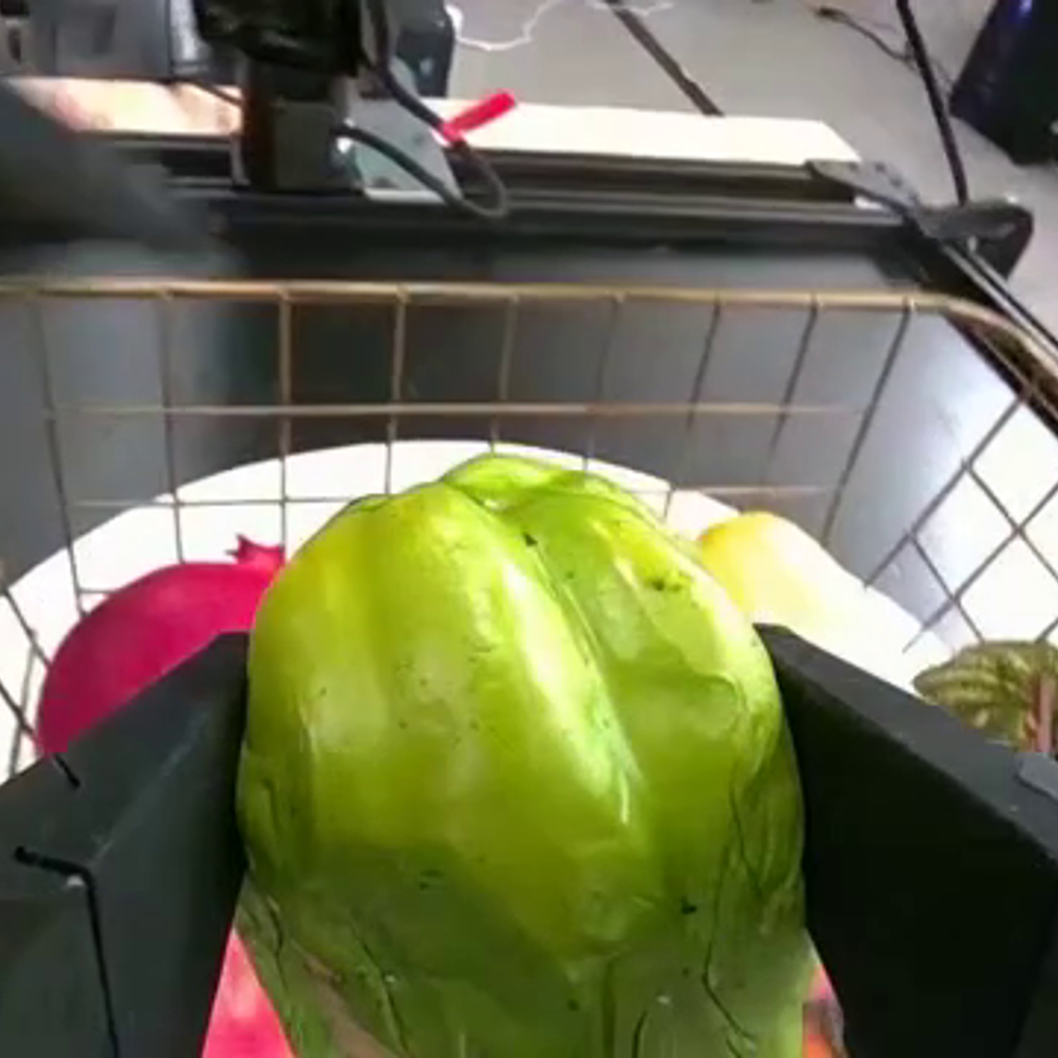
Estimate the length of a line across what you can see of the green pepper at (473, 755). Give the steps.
True size ≈ 5.0 cm
Endpoints: (242, 755), (792, 755)
Apparent size = 792 − 242 = 550 px
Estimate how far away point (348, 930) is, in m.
0.082
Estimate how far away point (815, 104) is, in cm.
299.6
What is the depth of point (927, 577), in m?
0.369
